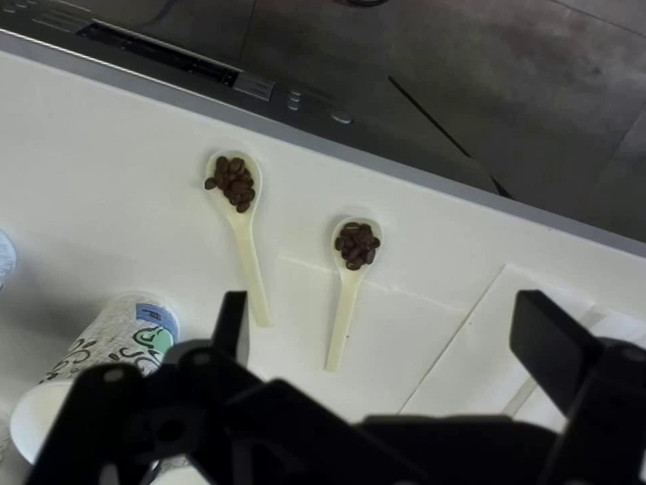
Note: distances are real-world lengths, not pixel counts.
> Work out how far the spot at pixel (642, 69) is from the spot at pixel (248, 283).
The spot at pixel (642, 69) and the spot at pixel (248, 283) are 120.2 centimeters apart.
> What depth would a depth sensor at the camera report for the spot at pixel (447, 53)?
The spot at pixel (447, 53) has a depth from the camera of 114.0 centimeters.
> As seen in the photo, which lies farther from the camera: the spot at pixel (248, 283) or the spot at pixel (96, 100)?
Between the spot at pixel (96, 100) and the spot at pixel (248, 283), the one that lies farther from the camera is the spot at pixel (248, 283).
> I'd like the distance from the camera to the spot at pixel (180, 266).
From where the picture was taken, the spot at pixel (180, 266) is about 36.1 centimeters away.
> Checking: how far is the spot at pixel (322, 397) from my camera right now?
From where the picture was taken, the spot at pixel (322, 397) is about 42.8 centimeters away.
